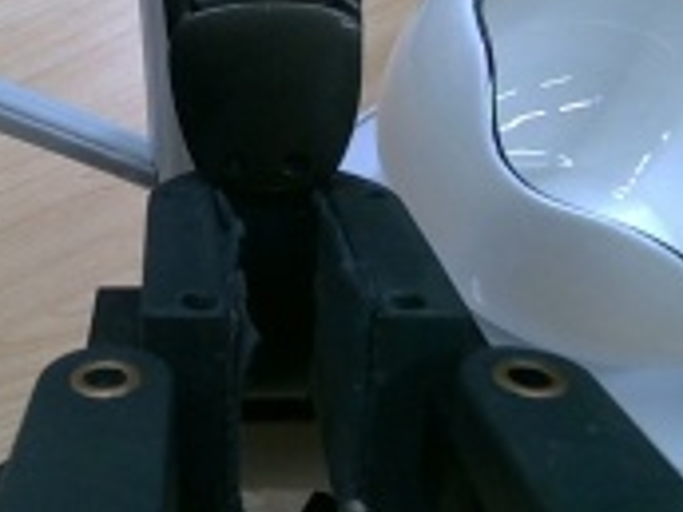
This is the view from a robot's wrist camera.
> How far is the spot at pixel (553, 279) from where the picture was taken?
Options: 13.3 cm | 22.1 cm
22.1 cm
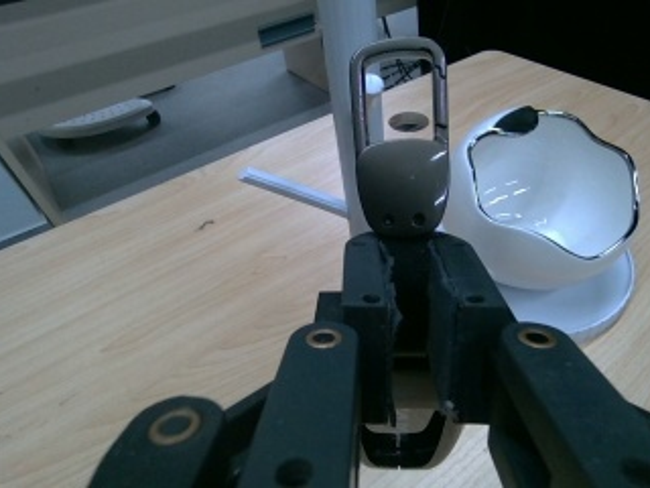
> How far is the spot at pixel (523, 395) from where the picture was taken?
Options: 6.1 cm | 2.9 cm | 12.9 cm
6.1 cm
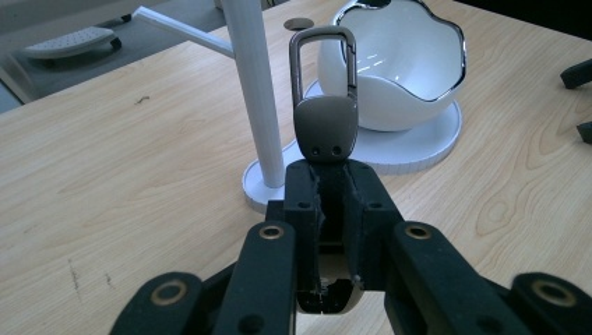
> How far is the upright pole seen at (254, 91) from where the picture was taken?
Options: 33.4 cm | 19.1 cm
19.1 cm
